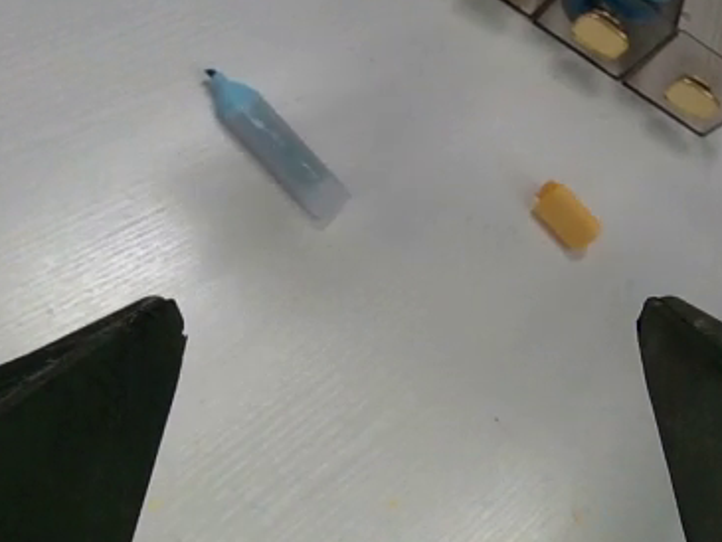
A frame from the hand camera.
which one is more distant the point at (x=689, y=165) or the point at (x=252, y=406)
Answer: point at (x=689, y=165)
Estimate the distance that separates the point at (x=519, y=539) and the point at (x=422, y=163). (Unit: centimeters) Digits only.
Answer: 21.5
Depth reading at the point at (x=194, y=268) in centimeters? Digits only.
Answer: 38.7
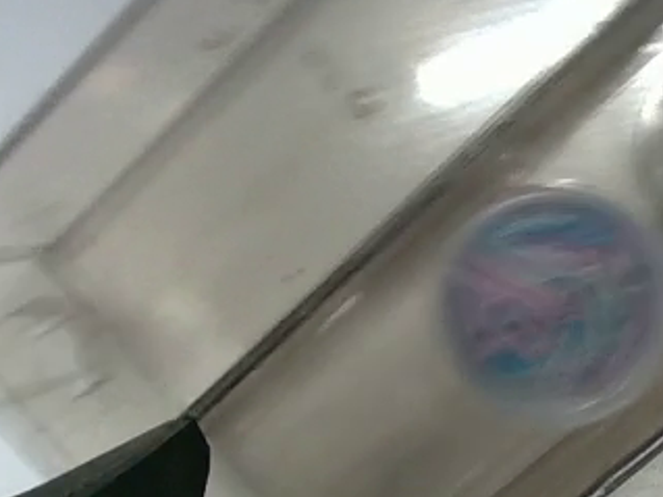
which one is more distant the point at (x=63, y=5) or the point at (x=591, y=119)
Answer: point at (x=63, y=5)
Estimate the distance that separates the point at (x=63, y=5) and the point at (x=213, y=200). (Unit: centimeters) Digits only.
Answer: 7.1
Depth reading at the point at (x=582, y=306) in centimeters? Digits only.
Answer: 18.2
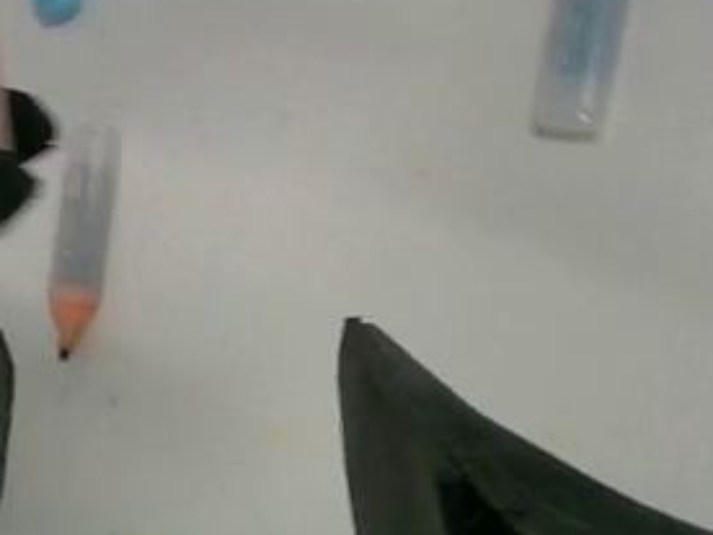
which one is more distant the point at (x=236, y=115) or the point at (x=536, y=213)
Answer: point at (x=236, y=115)
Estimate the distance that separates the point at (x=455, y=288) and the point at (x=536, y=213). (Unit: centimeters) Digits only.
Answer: 3.7
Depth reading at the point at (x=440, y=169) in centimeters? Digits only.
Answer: 37.3
